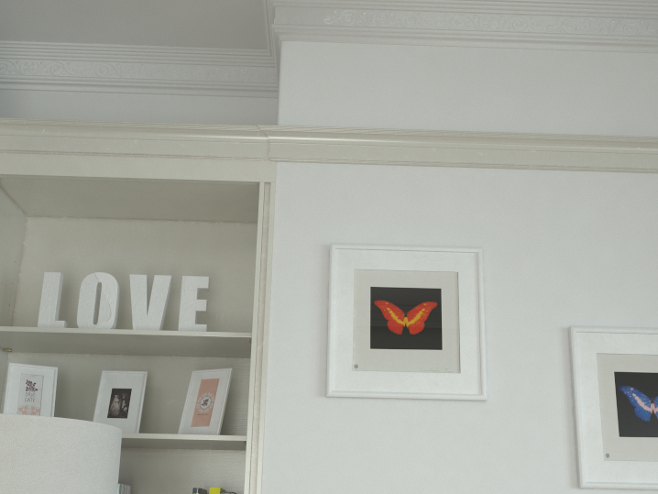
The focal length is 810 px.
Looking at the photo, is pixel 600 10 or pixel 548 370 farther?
pixel 600 10

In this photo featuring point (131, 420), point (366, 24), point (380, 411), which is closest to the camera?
point (380, 411)

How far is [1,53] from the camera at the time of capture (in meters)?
3.27

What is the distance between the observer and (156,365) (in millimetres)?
2889

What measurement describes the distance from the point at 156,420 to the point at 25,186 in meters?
0.92

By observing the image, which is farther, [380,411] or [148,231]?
[148,231]

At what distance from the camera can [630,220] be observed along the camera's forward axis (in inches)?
106

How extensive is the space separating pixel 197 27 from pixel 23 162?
2.81ft

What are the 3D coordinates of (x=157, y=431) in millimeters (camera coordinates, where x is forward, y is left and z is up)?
(2811, 599, -642)

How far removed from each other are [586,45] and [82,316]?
1.98m

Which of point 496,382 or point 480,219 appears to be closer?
point 496,382

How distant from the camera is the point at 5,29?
3178 millimetres

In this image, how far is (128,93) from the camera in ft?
10.7

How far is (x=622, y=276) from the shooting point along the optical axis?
2631 millimetres

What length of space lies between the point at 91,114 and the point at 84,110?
3cm

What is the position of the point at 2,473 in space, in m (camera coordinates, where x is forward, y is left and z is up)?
(1.59, 0.64, -0.45)

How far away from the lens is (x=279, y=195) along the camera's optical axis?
8.87ft

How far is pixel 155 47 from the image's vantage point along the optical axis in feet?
10.7

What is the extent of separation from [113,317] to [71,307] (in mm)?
355

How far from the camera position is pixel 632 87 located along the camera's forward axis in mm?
2861

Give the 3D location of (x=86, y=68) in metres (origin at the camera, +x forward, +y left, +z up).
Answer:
(3.27, 0.96, 0.71)

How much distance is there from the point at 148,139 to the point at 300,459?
3.84 feet

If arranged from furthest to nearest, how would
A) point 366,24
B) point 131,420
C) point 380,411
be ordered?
point 366,24 → point 131,420 → point 380,411
